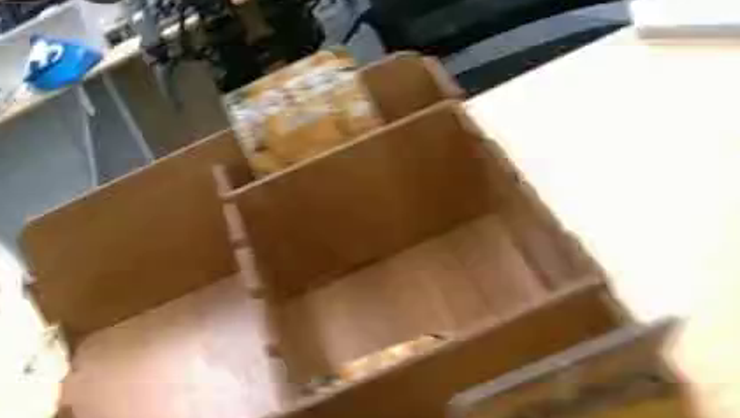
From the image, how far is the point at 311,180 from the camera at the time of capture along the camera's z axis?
30.2cm

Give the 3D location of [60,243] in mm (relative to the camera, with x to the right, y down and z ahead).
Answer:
(-134, 15, 311)

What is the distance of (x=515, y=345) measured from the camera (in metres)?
0.234

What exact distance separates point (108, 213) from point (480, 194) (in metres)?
0.157

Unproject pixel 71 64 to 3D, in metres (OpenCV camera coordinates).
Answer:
(-0.864, -0.422, 2.091)

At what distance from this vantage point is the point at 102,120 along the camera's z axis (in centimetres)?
225.8

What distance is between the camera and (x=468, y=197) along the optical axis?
0.323 meters

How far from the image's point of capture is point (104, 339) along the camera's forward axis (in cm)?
32.5

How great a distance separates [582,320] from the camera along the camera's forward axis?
0.235 metres

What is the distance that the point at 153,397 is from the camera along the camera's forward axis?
0.971ft

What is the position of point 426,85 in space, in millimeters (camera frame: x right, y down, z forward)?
(22, -52, 326)

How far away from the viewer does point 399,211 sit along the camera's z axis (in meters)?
0.318

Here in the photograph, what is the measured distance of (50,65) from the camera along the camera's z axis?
2078 millimetres
